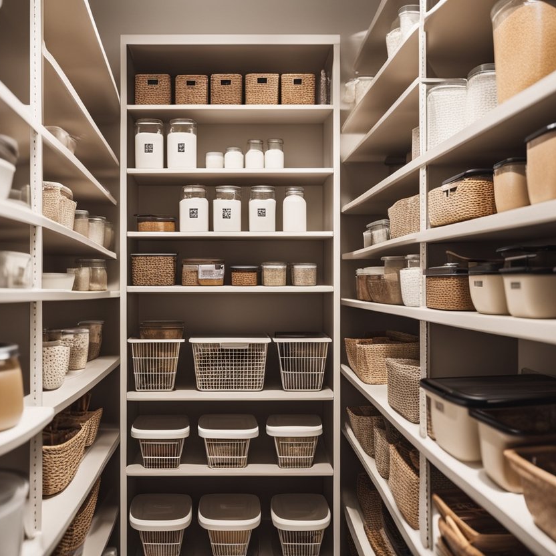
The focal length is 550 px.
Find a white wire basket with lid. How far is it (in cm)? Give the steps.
Pixel: (302, 360)
Edge pixels: (299, 333), (305, 391)
Apparent size = sqrt((305 - 299)**2 + (391 - 333)**2) = 58 px
True size ~ 24.4 cm
Depth = focal length * true size / apparent size = 550 * 24.4 / 58 = 231.4 cm
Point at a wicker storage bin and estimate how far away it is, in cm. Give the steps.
Pixel: (61, 460)
Edge pixels: (47, 495), (73, 428)
Apparent size = sqrt((73 - 47)**2 + (495 - 428)**2) = 72 px
True size ~ 21.2 cm
Depth = focal length * true size / apparent size = 550 * 21.2 / 72 = 161.9 cm
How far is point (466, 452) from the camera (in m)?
1.306
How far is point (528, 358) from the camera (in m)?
1.541
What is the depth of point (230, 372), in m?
2.266
